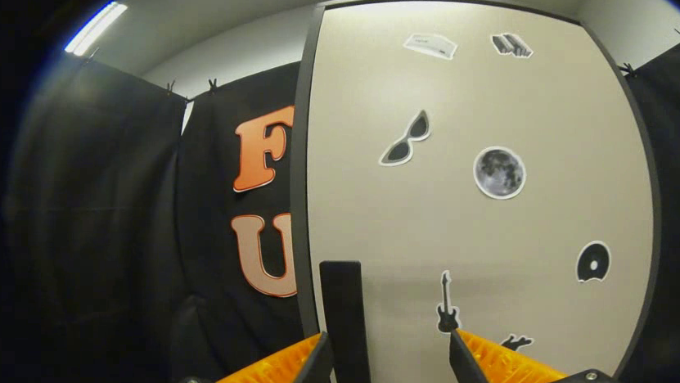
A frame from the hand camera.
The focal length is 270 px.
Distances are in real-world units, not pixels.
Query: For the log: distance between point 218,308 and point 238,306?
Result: It's about 0.086 m.
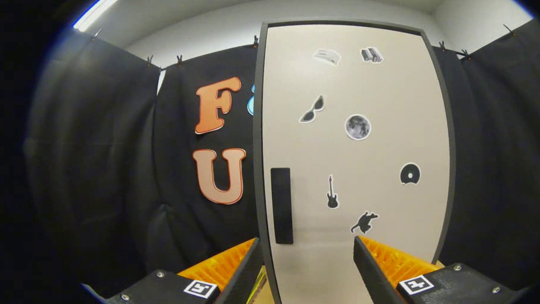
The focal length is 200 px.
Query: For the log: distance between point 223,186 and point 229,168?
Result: It's about 0.066 m.
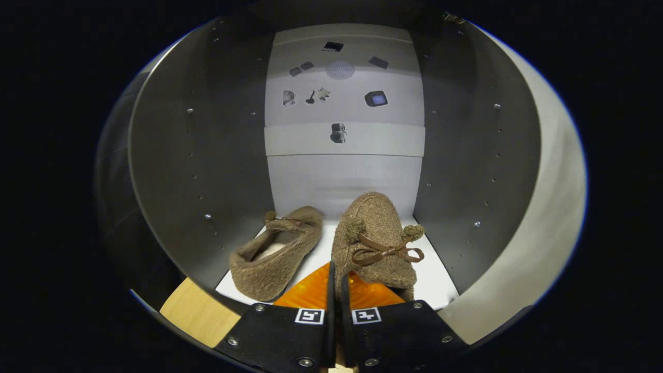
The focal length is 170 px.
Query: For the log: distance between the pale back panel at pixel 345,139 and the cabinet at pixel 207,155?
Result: It's about 0.245 m.
